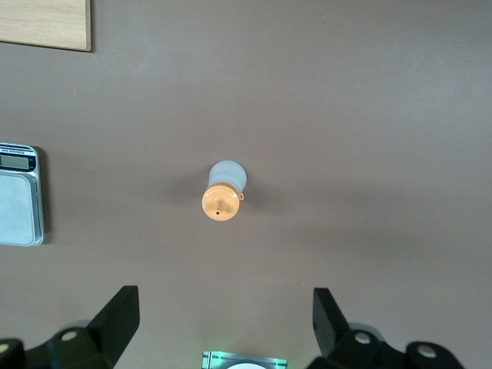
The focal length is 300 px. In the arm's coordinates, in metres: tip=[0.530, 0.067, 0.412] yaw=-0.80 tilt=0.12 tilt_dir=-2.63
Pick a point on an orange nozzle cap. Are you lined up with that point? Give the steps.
Orange nozzle cap: pixel (220, 204)
Going straight down, the gripper lands at: (246, 167)
Gap right in the image ≈ -0.032 m
Gap up in the image ≈ -0.023 m
Image right, in the arm's axes = (cos(yaw), sin(yaw)) = (cos(-0.80), sin(-0.80)) = (0.697, -0.717)
Image up, in the arm's axes = (-sin(yaw), cos(yaw)) = (0.717, 0.697)
Move = gap right · image right + gap up · image up = -0.032 · (0.697, -0.717) + (-0.023) · (0.717, 0.697) = (-0.039, 0.007) m
Target = tip + move = (0.530, 0.067) + (-0.039, 0.007) = (0.491, 0.074) m
Length of the move = √((-0.039)² + 0.007²) = 0.040 m
Lined up (within 0.02 m)? 0.040 ≥ 0.02, so no
